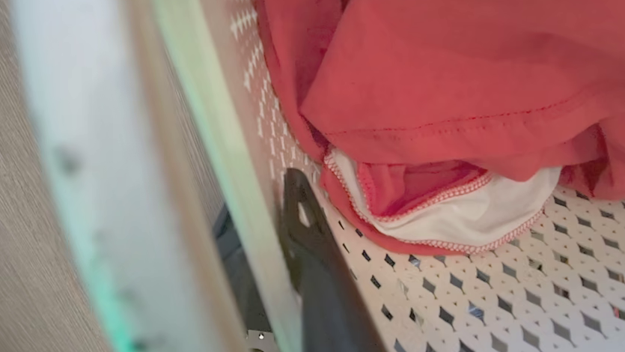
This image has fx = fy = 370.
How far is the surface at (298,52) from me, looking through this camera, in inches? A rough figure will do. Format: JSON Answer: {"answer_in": 5}
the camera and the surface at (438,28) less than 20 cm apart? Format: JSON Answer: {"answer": true}
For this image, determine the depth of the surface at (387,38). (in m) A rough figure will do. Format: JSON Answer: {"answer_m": 0.12}
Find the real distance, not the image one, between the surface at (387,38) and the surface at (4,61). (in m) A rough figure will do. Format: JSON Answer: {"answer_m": 0.39}
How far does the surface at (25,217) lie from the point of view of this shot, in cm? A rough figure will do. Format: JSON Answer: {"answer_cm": 39}
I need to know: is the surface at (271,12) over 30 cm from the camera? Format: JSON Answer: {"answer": false}
